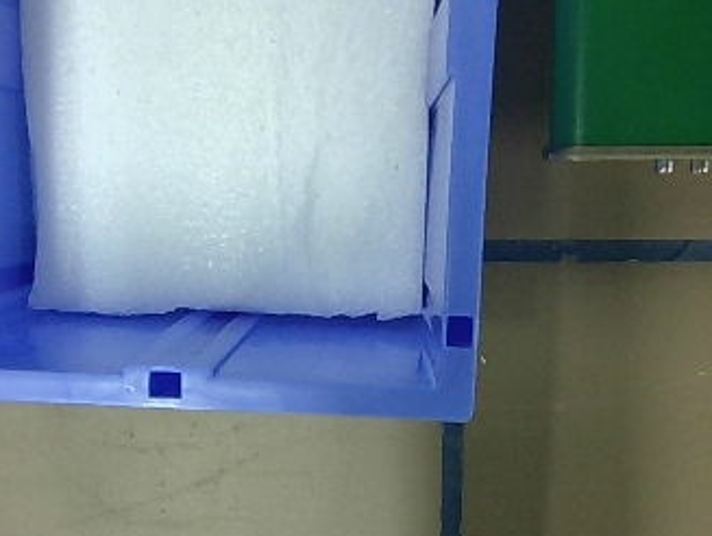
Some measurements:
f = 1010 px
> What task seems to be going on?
Possibly packing or unpacking a bin
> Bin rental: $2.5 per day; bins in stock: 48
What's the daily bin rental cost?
$2.5 per day
> Checking: how far is the point at (645, 173) from my camera right now (mm)?
About 457 millimetres
> What's the distance to the point at (336, 299) from the camera position (mm)?
About 430 millimetres
> Need depth of the point at (329, 99) from the camera. Answer in mm.
About 423 millimetres
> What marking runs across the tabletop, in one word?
Lines
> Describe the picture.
A blue plastic bin holding a sheet of white, foam-like padding sits on a tan surface with dark stripes, with part of a green object at the upper right.
> What depth does the camera see the white foam liner @ (231, 77) at (mm)?
About 423 millimetres
